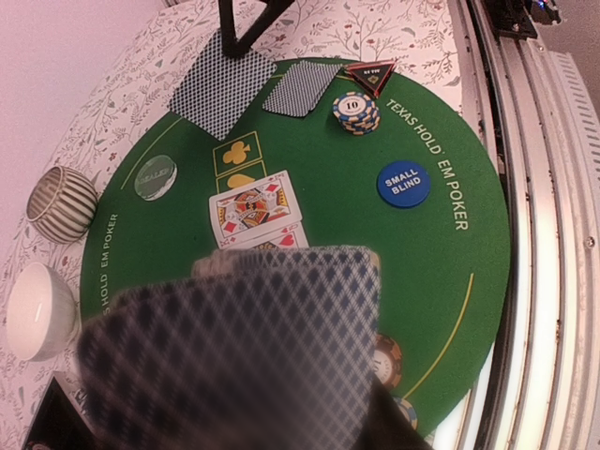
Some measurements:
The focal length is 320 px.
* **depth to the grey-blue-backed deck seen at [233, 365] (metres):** 0.047
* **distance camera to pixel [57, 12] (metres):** 0.430
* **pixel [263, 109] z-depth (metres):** 0.364
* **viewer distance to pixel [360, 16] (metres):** 0.411
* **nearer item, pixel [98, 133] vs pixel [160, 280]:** pixel [160, 280]
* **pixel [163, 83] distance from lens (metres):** 0.474
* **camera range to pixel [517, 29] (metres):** 0.311
